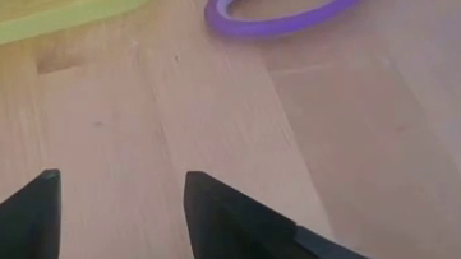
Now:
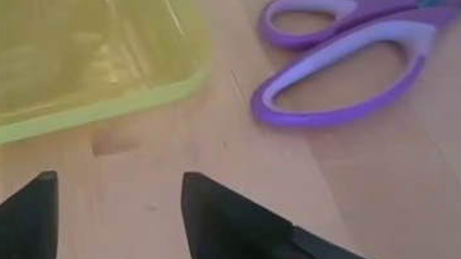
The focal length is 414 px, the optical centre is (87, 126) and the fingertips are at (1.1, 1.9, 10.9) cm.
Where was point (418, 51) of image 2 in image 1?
out of view
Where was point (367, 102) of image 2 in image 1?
[324, 7]
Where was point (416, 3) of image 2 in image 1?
out of view
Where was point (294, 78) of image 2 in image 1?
out of view
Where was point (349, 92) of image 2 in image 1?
out of view
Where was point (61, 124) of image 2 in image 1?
[6, 38]
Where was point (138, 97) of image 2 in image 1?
[89, 6]
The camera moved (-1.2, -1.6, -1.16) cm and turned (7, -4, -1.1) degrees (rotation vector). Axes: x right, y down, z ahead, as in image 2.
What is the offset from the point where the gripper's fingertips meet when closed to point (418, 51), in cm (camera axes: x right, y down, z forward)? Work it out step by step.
Same point in image 1: out of view, so can't triangulate
Estimated depth ≈ 18.4 cm
Right of the camera ≈ 14.9 cm
Down from the camera ≈ -3.4 cm
From the fingertips = (right, down, depth) − fingertips = (14.9, -3.4, 18.4) − (1.1, 1.9, 10.9) = (13.8, -5.3, 7.5) cm
Between the fingers? no
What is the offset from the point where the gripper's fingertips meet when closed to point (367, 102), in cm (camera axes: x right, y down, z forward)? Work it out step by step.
Same point in image 1: (324, 7)
Lens distortion: small
Corrected for the turn = (324, 7) rotated by (-7, 4, 1.1) degrees = (359, 61)
Parallax in y = 61 − 102 = -41 px
Pixels from centre = 61 − 126 = -65 px
Depth = (focal length × move down − pixels from centre × move ahead) / parallax = (414 × (-1.6) − (-65) × (-1.16)) / (-41) = (-662.4 − 75.4) / (-41) = -737.8 / (-41) = 18.0 cm
Right of the camera ≈ 12.4 cm
Down from the camera ≈ -1.0 cm
From the fingertips = (right, down, depth) − fingertips = (12.4, -1.0, 18.0) − (1.1, 1.9, 10.9) = (11.3, -2.9, 7.1) cm
Between the fingers? no
